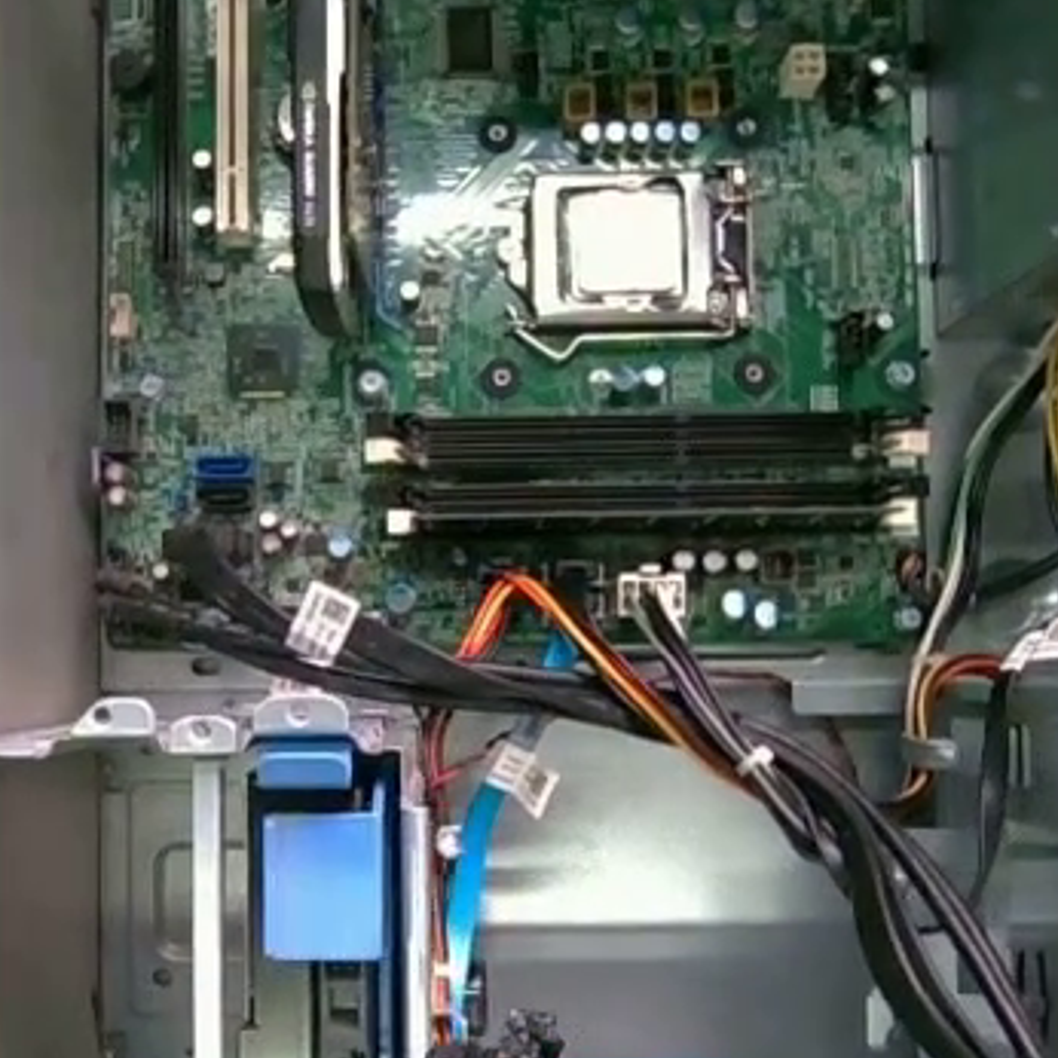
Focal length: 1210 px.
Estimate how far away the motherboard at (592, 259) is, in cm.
36.3
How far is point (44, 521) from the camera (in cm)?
31.2
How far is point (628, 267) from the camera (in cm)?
35.6
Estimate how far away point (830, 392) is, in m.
0.358
